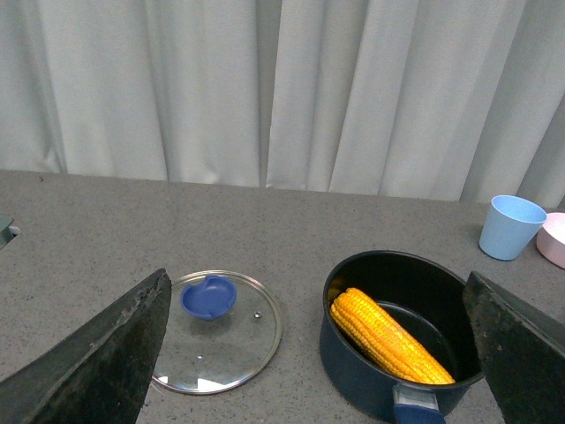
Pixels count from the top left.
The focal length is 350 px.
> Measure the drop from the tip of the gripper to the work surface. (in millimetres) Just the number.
278
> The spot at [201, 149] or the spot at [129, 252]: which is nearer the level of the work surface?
spot at [129, 252]
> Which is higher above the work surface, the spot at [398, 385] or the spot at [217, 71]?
spot at [217, 71]
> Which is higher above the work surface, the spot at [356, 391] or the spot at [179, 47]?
spot at [179, 47]
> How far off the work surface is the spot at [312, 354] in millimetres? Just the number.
0
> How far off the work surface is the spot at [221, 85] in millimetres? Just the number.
193
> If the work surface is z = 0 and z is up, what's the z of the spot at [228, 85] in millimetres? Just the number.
194
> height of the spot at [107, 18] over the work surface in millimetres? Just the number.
280
